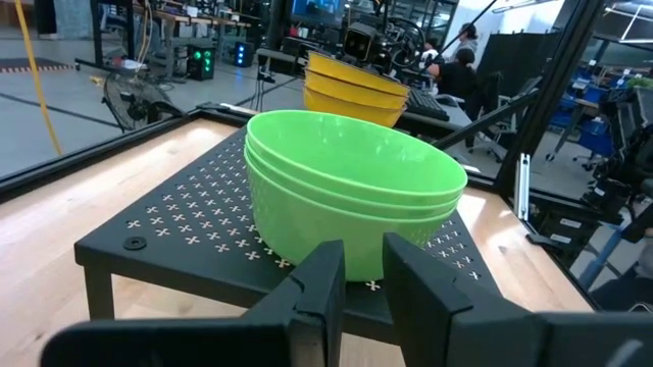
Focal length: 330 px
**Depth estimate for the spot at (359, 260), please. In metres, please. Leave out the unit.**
0.161

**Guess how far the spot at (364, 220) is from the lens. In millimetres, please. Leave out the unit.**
144

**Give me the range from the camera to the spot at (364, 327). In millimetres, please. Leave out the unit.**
158

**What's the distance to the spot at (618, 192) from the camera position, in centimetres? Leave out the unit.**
73.6

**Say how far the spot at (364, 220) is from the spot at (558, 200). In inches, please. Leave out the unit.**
32.2

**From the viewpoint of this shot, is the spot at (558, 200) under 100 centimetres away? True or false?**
true

